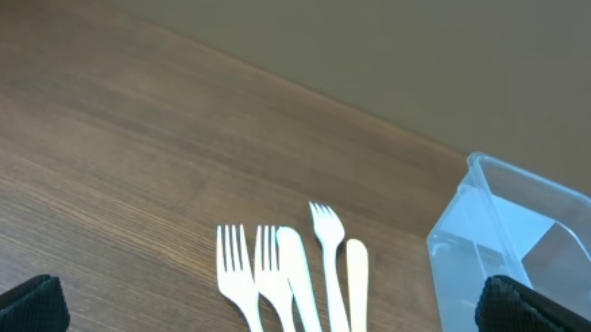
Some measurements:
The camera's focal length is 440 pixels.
Compare the depth of the spot at pixel 449,54 and the spot at pixel 16,250. Which is farther? Answer in a sentence.
I think the spot at pixel 449,54.
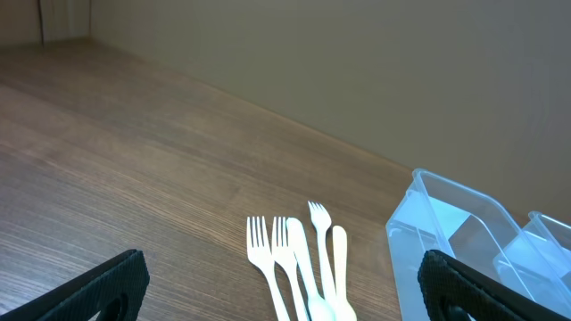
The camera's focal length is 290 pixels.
Compare the depth of the spot at pixel 305,264 and the spot at pixel 260,162. Which is farther? Answer in a sentence.
I think the spot at pixel 260,162.
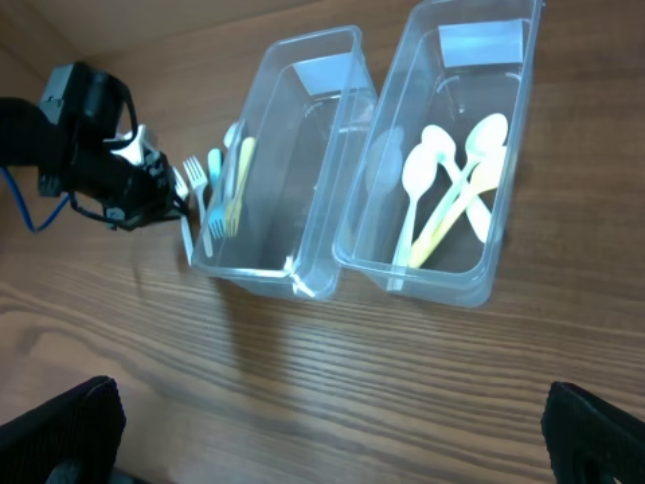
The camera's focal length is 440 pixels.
Compare the depth of the spot at pixel 364,359 and the spot at pixel 292,106. Which is farther? Answer in a sentence.
I think the spot at pixel 292,106.
